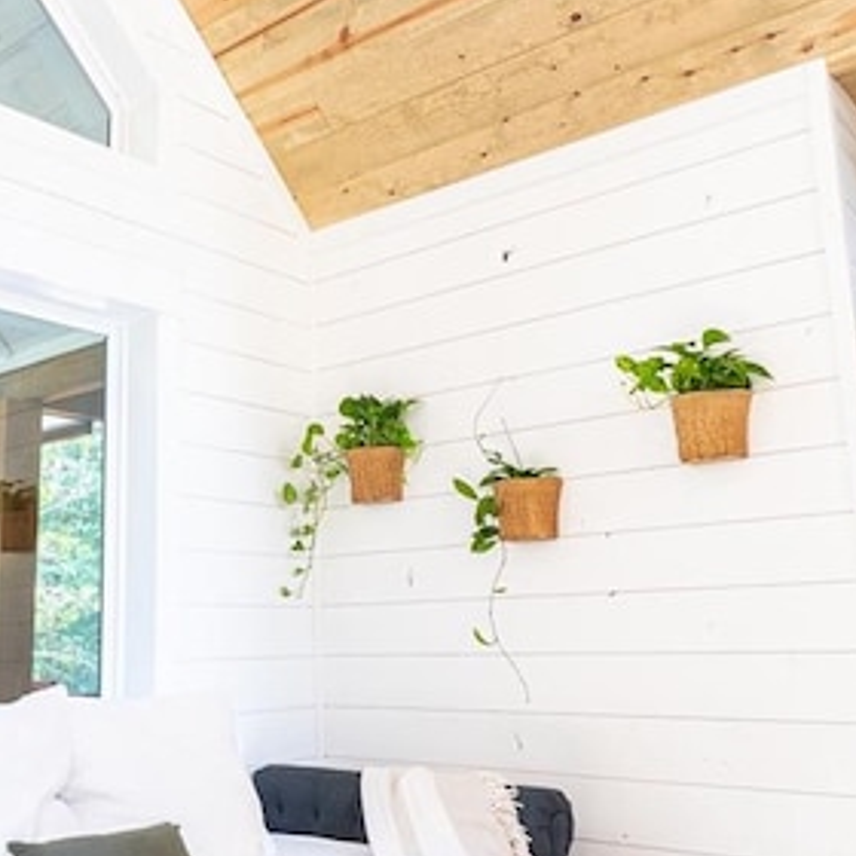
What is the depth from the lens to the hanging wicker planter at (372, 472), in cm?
320.3
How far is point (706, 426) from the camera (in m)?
2.531
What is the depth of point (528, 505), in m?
2.855
